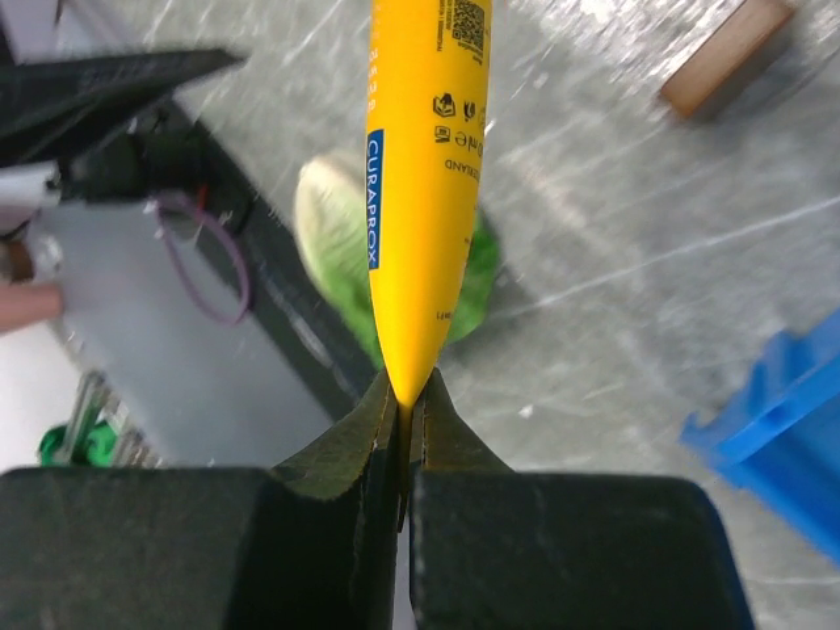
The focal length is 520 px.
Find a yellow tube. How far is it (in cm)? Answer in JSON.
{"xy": [429, 45], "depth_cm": 11.6}
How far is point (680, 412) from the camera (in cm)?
34.8
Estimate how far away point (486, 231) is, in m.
0.387
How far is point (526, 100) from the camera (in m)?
0.353
